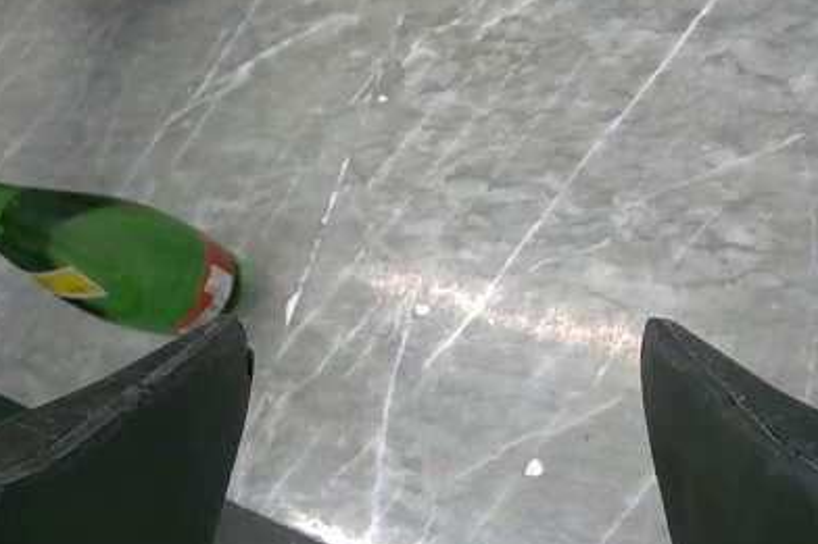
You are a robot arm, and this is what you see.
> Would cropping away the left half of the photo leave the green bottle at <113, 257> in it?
no
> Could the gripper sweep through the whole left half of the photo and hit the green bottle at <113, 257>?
yes
